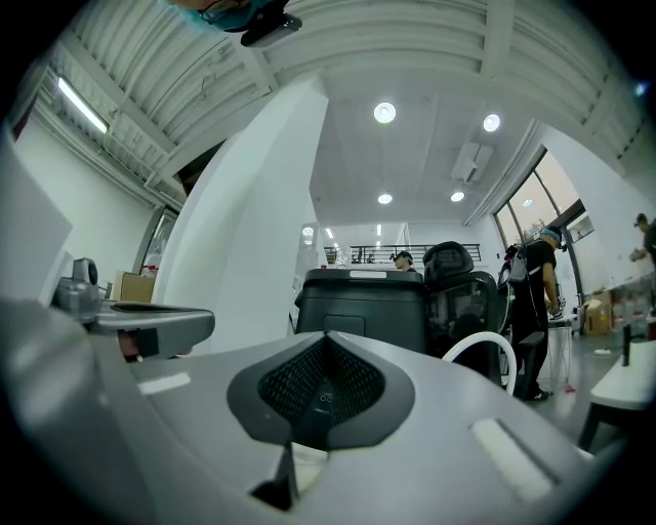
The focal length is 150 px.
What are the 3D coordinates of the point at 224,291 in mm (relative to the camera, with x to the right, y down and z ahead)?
(-177, 58, 235)

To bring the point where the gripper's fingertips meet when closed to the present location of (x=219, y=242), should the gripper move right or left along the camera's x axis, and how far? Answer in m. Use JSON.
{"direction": "left", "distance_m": 0.199}

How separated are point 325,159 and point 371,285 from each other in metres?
4.889

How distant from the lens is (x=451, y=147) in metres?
3.156

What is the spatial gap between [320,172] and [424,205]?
4015mm

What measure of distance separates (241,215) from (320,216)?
6.596 meters

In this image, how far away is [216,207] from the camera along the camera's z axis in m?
0.305

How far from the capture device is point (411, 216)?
574.9cm

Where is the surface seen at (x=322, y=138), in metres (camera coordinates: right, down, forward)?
(-0.158, -3.351, 3.741)

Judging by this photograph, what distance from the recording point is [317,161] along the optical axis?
440.7 cm

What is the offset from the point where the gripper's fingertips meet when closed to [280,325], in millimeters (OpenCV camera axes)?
(-124, 134, 291)

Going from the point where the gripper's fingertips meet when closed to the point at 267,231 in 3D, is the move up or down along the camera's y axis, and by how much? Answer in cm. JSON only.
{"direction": "up", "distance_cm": 11.7}

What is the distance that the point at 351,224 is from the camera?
670.5cm

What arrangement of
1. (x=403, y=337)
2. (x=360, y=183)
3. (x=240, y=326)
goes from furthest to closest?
1. (x=360, y=183)
2. (x=403, y=337)
3. (x=240, y=326)

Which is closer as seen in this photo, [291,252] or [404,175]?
[291,252]

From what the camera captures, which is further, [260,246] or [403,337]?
[403,337]

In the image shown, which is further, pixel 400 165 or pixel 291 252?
pixel 400 165

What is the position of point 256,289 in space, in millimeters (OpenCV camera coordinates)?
(-153, 69, 313)

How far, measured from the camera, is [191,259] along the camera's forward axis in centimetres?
26.9

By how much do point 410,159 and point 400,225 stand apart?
2.813 m

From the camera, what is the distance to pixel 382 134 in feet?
11.188

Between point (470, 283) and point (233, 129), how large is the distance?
2.224 metres

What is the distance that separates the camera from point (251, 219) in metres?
0.301

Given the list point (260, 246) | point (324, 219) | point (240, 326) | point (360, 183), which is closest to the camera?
point (240, 326)

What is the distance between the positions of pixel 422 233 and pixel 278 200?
6.371 m

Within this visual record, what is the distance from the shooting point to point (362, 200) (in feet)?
18.153

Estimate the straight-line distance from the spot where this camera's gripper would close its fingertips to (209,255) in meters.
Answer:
0.273
